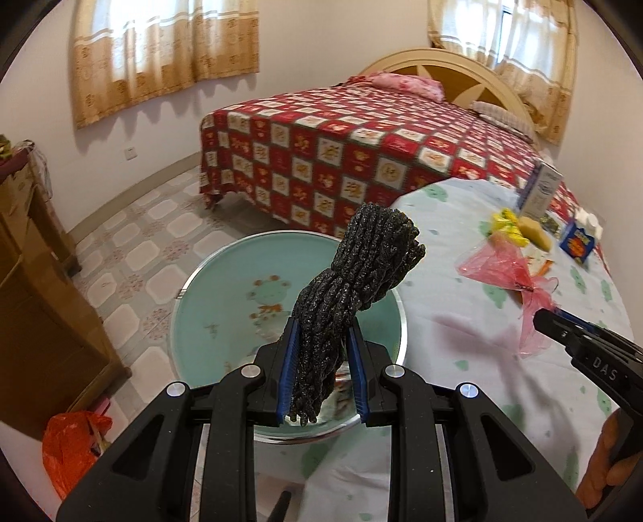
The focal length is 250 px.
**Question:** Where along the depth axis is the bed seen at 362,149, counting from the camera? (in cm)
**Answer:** About 61.9 centimeters

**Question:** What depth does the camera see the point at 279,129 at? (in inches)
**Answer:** About 28.5 inches

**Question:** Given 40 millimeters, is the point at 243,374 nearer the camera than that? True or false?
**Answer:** False

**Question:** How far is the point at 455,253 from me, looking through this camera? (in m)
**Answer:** About 0.270 meters

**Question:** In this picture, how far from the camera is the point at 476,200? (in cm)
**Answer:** About 36.6 centimeters

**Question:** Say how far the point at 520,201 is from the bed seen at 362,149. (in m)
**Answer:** About 0.426 meters

